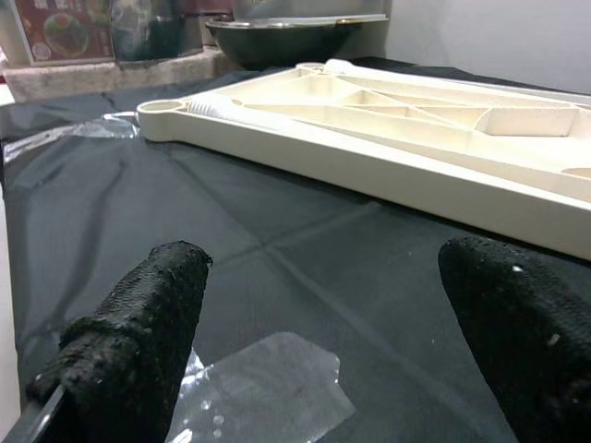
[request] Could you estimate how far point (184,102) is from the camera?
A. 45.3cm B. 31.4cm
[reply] A
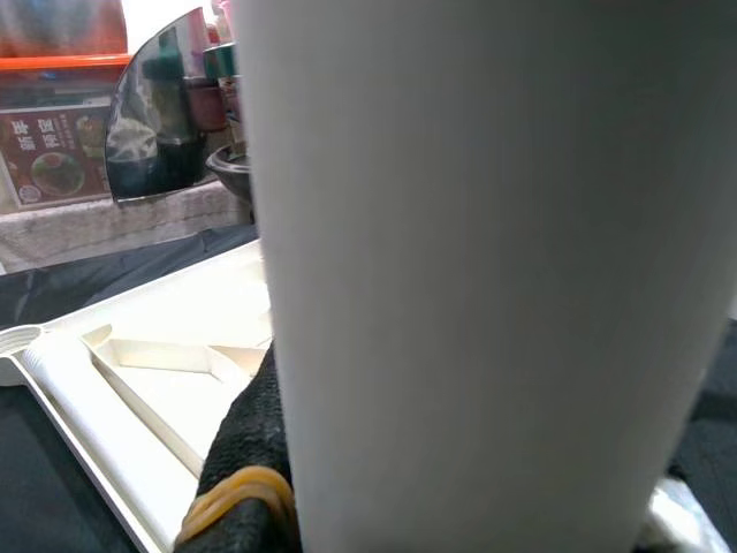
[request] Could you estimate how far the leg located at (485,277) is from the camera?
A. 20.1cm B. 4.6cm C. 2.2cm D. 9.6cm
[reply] B
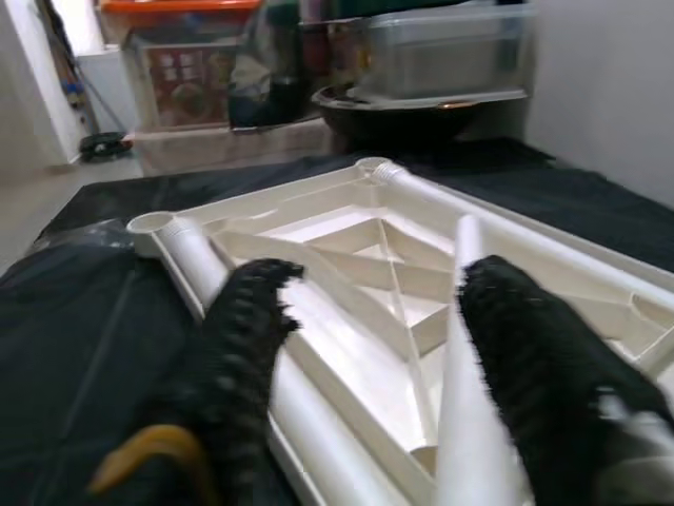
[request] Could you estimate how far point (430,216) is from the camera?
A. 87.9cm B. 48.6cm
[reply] B
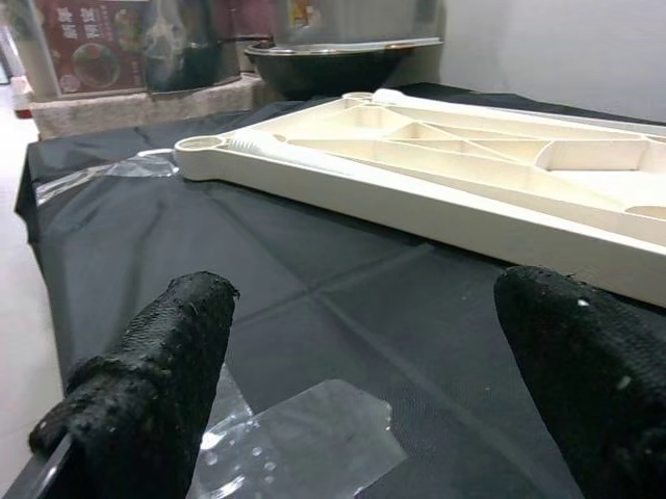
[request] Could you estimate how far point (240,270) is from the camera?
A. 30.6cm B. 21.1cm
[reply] A
